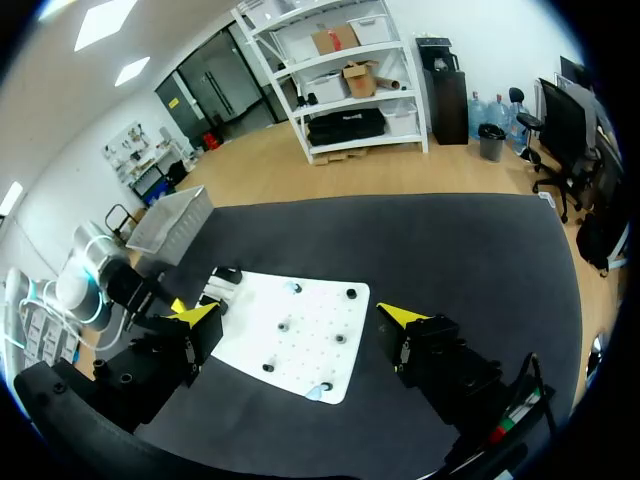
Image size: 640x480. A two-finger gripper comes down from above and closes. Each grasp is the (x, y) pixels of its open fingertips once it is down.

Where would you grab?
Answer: [[228, 294], [241, 264]]

